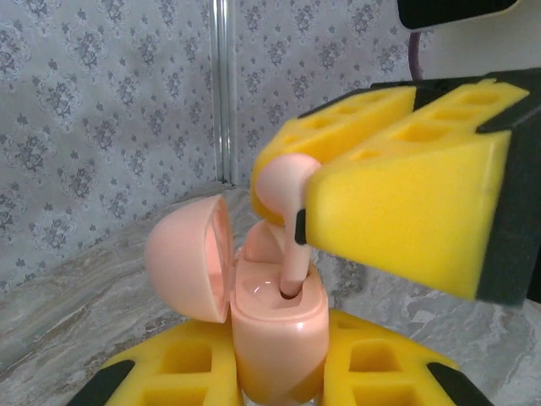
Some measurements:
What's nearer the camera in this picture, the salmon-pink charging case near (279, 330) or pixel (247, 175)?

The salmon-pink charging case near (279, 330).

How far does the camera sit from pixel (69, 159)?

50.6 cm.

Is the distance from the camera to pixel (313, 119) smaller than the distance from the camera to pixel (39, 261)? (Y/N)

Y.

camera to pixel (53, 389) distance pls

32.2 cm.

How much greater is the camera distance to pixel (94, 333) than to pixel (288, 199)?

31.5 cm.

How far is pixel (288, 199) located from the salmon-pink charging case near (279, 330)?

2.6 cm.

